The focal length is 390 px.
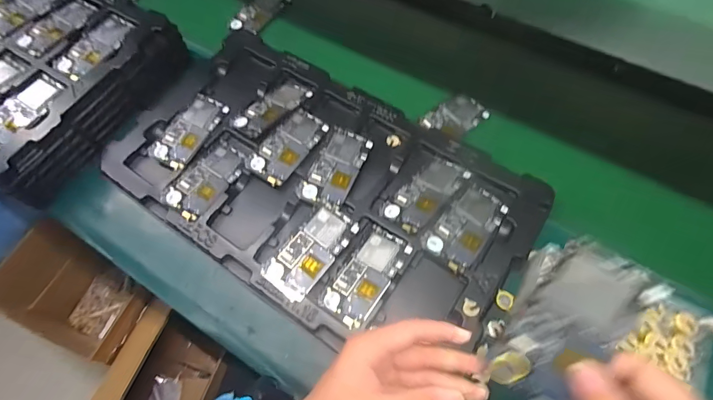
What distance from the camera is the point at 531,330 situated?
307 mm

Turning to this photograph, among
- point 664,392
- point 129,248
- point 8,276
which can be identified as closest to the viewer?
point 664,392

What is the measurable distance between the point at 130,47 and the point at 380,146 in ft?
1.290

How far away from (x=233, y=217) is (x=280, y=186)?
7.5cm

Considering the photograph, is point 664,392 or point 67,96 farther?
point 67,96

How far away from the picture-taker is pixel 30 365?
105.4cm

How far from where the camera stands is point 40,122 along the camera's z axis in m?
0.499

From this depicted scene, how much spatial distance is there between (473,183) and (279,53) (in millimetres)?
369

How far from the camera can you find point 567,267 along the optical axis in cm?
29.3

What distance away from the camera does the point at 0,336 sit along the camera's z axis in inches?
40.82

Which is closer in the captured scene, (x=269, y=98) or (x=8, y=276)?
(x=269, y=98)

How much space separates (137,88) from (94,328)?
2.787 ft

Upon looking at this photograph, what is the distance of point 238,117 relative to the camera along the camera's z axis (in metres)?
0.573

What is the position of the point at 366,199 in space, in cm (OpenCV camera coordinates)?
(1.2, -0.1, 52.6)

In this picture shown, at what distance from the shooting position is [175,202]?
1.669 feet

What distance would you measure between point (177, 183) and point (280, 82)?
0.732ft

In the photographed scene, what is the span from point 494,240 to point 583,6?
2.561 ft

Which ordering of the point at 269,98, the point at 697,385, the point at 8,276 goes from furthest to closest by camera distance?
1. the point at 8,276
2. the point at 269,98
3. the point at 697,385

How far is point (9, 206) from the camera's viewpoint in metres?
0.987

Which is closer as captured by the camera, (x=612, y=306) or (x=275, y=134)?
(x=612, y=306)

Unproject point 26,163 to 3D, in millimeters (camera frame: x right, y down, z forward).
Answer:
(-430, -47, 481)

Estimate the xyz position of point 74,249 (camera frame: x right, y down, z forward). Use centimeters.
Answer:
(-75.4, 13.2, 99.3)

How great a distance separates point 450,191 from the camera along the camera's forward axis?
1.704 feet
